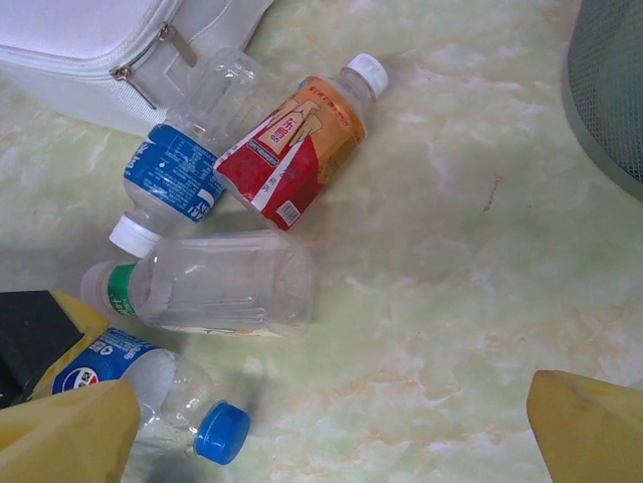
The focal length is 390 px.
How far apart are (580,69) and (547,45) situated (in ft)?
0.213

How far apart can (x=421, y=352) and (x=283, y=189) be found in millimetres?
130

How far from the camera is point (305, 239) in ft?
0.920

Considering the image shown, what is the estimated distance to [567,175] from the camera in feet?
0.808

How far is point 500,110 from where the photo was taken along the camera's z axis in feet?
0.894

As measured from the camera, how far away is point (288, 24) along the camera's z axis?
1.163 ft

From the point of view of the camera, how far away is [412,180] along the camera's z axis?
27.3 cm

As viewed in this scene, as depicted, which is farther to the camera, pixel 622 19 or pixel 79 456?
pixel 622 19

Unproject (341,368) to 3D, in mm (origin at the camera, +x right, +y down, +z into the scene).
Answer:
(11, 79, 245)

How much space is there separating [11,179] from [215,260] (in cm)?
30.8

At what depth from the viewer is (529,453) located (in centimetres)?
20.5

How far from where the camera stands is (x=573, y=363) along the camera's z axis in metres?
0.213

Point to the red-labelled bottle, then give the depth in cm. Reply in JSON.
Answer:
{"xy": [292, 151], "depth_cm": 24.2}

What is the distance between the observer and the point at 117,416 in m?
0.087

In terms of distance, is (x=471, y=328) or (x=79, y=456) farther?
(x=471, y=328)

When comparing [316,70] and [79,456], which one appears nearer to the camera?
[79,456]

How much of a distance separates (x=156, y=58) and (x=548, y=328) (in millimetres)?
311

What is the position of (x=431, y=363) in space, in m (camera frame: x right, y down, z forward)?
(0.064, 0.072, 0.232)
